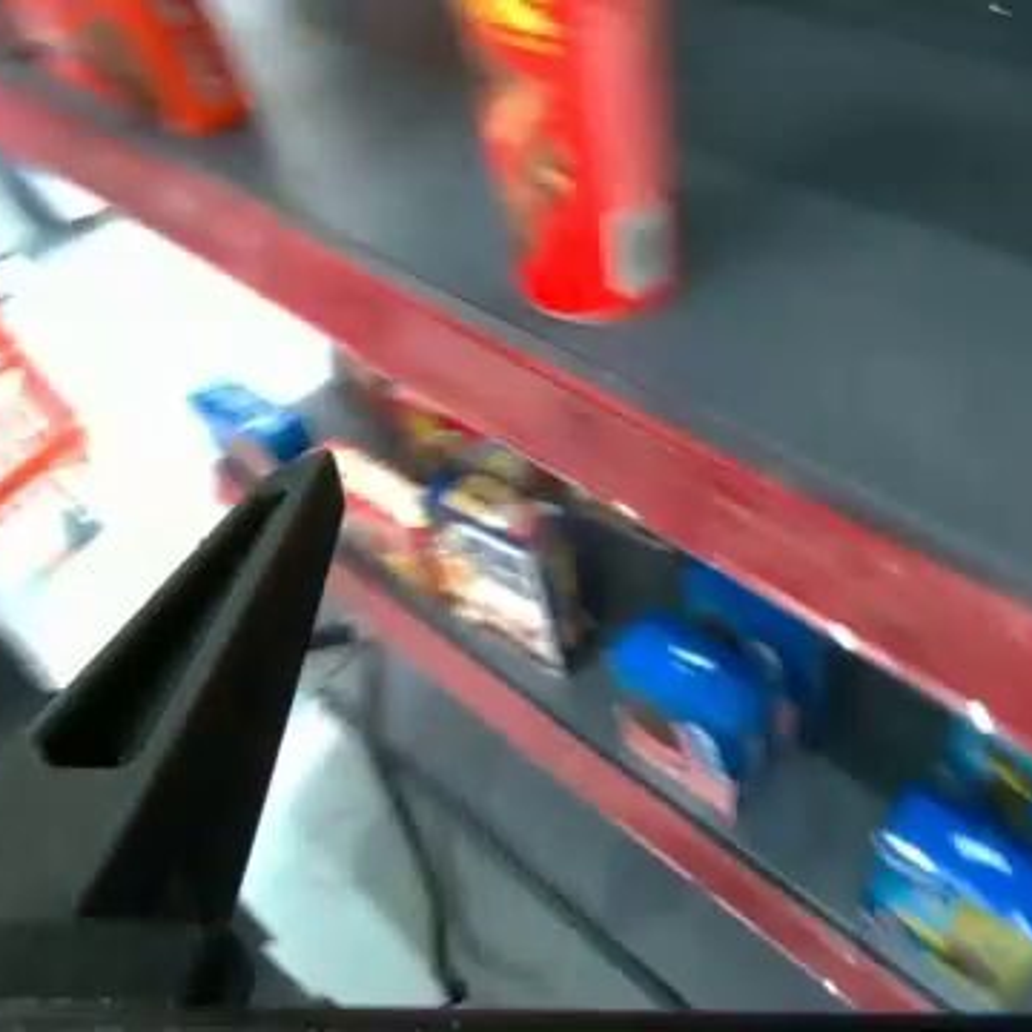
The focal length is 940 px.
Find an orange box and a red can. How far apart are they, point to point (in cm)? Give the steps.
Orange box: at (133, 47), depth ≈ 45.8 cm
Red can: at (566, 53), depth ≈ 28.3 cm
Difference across the image ≈ 24.5 cm
Depth difference = 45.8 − 28.3 = 17.5 cm
Straight-line distance = √(difference across the image² + depth difference²) = √(24.5² + 17.5²) = 30.1 cm
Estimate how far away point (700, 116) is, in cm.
44.4
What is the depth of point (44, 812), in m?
0.07
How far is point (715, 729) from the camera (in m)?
0.56
